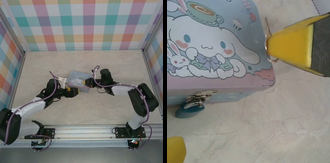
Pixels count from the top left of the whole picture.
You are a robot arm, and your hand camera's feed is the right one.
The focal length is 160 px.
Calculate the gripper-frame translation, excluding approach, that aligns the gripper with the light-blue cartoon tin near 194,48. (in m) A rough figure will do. 0.06 to the left, 0.04 up
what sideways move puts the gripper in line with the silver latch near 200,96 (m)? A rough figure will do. 0.06 to the left
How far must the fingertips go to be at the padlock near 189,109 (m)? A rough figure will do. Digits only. 0.10
